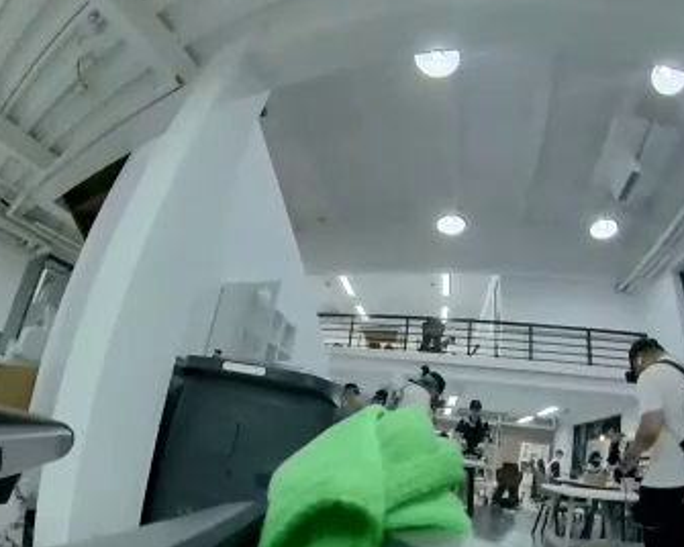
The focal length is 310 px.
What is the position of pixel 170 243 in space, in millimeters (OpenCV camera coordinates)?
(-512, -110, 870)

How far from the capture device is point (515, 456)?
4885 mm

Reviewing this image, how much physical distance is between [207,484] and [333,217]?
6107mm

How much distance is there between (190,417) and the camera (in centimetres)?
79.2

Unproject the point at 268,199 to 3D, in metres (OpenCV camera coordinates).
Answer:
(-0.738, -0.785, 3.192)

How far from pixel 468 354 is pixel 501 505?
9.348 ft

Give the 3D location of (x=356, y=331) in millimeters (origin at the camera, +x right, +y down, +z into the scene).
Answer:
(318, 1235, 6597)

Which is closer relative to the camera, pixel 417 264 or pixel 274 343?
pixel 274 343

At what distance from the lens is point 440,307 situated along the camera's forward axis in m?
6.687

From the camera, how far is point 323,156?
5.541 meters

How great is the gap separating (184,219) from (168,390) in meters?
0.567

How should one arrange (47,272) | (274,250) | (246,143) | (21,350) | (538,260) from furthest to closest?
(538,260) > (274,250) > (47,272) > (21,350) > (246,143)

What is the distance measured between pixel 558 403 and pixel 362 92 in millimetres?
6384

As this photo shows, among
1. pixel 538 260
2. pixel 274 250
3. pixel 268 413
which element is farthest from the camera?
pixel 538 260

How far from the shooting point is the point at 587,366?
4837 millimetres

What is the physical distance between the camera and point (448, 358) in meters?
5.545

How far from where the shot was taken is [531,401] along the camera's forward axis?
528.4cm

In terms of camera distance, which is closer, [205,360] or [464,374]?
[205,360]

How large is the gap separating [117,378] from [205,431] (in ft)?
0.987

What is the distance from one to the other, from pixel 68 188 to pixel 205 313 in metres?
1.670

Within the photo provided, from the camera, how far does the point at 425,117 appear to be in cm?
470.1

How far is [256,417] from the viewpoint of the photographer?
30.67 inches

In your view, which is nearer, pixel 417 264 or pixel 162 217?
pixel 162 217
